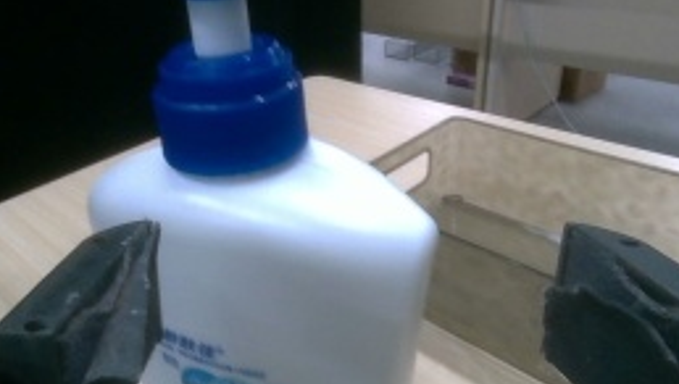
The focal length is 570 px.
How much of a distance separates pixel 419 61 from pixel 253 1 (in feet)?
4.277

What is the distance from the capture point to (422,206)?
494mm

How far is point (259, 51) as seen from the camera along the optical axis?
0.423ft

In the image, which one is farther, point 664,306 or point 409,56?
point 409,56

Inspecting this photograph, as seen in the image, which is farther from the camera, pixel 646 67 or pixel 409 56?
pixel 409 56

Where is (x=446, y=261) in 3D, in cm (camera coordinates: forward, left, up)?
(34.4, -6.3, -4.2)

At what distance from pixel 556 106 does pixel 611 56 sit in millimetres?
616

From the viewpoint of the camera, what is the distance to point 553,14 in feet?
5.468

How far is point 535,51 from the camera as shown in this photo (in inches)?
68.68

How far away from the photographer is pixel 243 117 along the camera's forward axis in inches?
4.91

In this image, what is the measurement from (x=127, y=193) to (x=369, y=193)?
0.201ft

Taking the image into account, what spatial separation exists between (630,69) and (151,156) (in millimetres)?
1700

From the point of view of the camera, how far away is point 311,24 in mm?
1606

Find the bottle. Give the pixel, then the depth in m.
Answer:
[298,322], 0.137 m

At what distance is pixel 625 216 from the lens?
422 millimetres

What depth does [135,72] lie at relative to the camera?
1.426m

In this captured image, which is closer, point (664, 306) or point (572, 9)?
point (664, 306)

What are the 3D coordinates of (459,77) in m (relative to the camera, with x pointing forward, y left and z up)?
(2.431, -0.491, 0.473)
